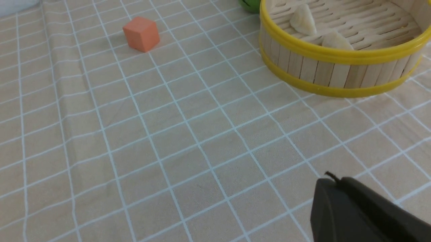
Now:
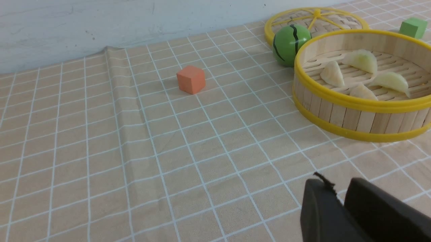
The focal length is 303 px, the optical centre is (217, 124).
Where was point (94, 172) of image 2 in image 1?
[30, 155]
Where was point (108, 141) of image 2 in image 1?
[46, 116]
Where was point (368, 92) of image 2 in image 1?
[343, 41]
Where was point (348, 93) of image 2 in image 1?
[320, 43]
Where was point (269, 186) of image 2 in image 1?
[233, 157]
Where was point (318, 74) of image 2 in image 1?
[287, 21]
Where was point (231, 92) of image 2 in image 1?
[189, 48]
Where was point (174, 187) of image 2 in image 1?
[125, 166]
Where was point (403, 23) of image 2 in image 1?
out of view
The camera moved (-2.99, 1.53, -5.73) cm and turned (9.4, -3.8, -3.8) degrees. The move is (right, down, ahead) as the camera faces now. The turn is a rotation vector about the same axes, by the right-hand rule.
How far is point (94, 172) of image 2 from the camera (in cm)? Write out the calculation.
Same point in image 1: (30, 155)
Lens distortion: small
Without the rotation = (30, 155) rotated by (-9.4, 3.8, 3.8) degrees = (49, 192)
Disparity in x = 49 − 94 = -45 px
Pixels from centre = 49 − 217 = -168 px
Depth = (focal length × move right − pixels from centre × move ahead) / disparity = (303 × (-2.99) − (-168) × (-5.73)) / (-45) = (-905.97 − 962.64) / (-45) = -1868.61 / (-45) = 41.5 cm
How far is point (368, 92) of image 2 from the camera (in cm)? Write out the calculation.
Same point in image 1: (343, 41)
Lens distortion: small
Without the rotation = (343, 41) rotated by (-9.4, 3.8, 3.8) degrees = (367, 100)
Disparity in y = 100 − 92 = 8 px, too small to triangulate
Depth ≈ 42.9 cm
